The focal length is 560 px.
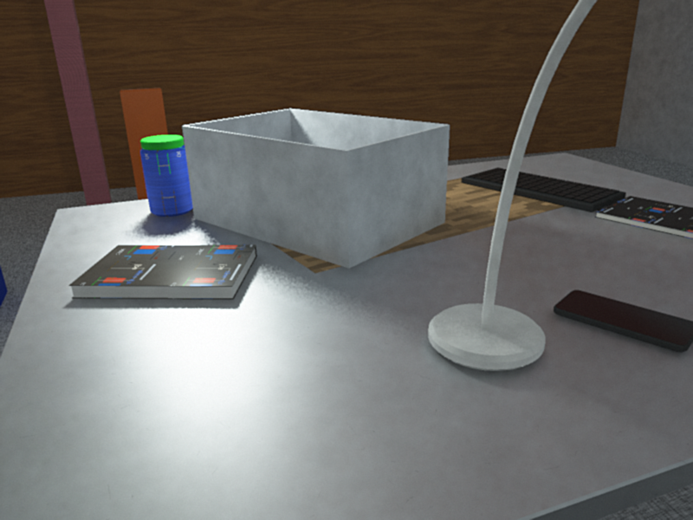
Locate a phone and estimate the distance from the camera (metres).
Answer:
[627,320], 0.631 metres

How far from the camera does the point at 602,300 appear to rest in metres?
0.68

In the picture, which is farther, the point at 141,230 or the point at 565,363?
the point at 141,230

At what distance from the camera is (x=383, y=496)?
41.2 centimetres

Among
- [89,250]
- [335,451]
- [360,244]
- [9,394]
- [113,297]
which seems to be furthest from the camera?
[89,250]

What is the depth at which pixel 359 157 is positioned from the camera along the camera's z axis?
0.76 metres

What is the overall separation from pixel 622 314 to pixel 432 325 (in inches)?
8.95

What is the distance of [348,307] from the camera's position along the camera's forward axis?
0.69 meters

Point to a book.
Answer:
[167,272]

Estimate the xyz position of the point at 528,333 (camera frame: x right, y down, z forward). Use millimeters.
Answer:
(193, 78, 590)

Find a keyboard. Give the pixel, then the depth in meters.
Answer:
[548, 190], 1.103 meters

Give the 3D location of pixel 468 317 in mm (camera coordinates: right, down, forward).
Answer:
(137, 65, 624)

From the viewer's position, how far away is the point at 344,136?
1072mm

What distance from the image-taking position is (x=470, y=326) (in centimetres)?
60.6

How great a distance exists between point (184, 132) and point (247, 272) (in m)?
0.33

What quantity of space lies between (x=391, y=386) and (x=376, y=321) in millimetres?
132

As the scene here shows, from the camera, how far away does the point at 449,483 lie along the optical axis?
422 mm

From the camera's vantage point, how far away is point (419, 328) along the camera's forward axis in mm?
639

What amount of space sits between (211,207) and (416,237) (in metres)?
0.36

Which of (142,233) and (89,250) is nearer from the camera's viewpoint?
(89,250)

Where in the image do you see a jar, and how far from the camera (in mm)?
(166,175), 1018 mm
